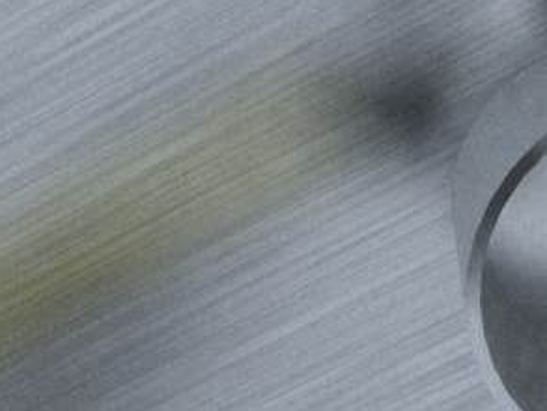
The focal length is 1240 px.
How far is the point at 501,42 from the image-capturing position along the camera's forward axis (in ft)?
1.06

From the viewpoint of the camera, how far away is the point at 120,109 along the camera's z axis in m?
0.34

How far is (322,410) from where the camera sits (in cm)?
35.2

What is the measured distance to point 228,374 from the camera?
0.35 m

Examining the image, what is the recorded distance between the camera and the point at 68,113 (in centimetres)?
34.1

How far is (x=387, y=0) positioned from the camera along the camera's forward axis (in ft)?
1.07
